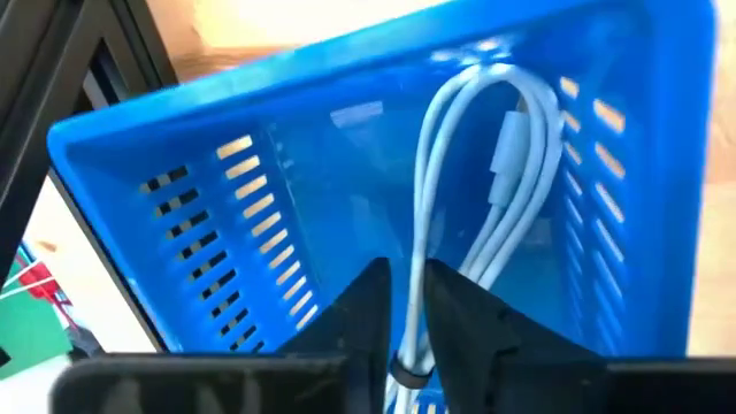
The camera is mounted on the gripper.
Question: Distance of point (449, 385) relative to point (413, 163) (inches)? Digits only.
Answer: 2.6

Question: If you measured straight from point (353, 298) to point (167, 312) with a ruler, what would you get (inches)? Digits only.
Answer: 2.7

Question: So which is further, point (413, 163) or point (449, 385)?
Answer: point (413, 163)

